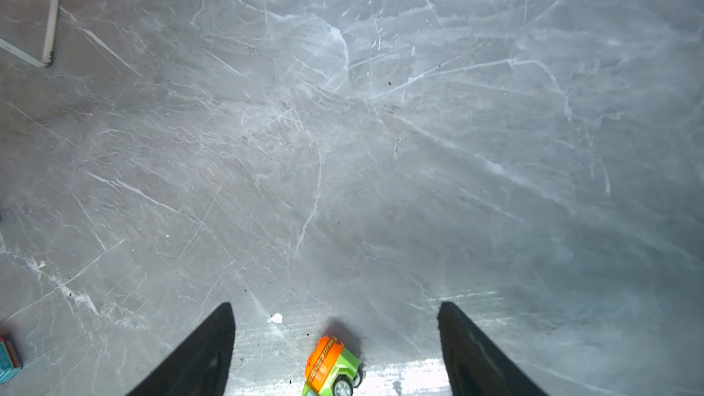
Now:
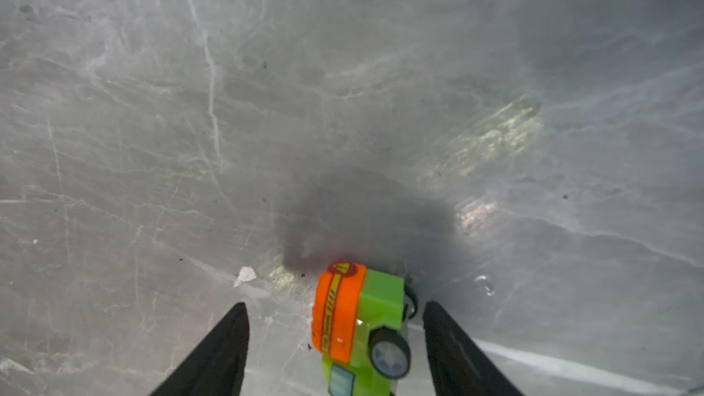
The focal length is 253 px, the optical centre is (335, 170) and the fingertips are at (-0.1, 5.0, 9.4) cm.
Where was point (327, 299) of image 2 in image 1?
[323, 349]
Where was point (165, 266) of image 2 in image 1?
[234, 289]
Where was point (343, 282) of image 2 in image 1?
[333, 345]
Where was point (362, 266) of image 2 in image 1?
[343, 343]
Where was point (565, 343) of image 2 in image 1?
out of view
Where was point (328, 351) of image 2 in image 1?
[312, 379]
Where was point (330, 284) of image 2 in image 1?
[327, 343]
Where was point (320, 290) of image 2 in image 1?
[319, 345]
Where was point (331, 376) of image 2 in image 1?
[307, 395]
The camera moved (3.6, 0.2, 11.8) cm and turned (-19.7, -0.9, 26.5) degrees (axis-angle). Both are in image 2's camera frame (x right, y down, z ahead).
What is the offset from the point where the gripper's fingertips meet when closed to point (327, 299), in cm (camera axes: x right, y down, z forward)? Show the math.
Same point in image 1: (323, 349)
Lens distortion: small, but non-square pixels can throw off triangulation
Estimated depth ≈ 8.7 cm
Right of the camera ≈ -0.3 cm
Down from the camera ≈ 4.2 cm
Offset = (right, down, depth) - fingertips = (-0.3, 4.2, 8.7) - (-0.1, 5.0, 9.4) = (-0.2, -0.8, -0.7) cm
Between the fingers? maybe
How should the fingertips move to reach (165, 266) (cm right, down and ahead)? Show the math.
Same point in image 1: (234, 289)
Lens distortion: small
With the camera's turn undone = (234, 289) rotated by (19.7, 0.9, -26.5) degrees = (287, 224)
Parallax in x = 287 - 165 = 122 px
Pixels from centre = 287 - 335 = -48 px
Depth = (focal length · move right - pixels from centre · move ahead) / parallax = (253 · 3.6 - (-48) · 11.8) / 122 = (910.8 - (-566.4)) / 122 = 1477.2 / 122 = 12.1 cm
Right of the camera ≈ -8.2 cm
Down from the camera ≈ 4.3 cm
Offset = (right, down, depth) - fingertips = (-8.2, 4.3, 12.1) - (-0.1, 5.0, 9.4) = (-8.1, -0.7, 2.7) cm
Between the fingers? no
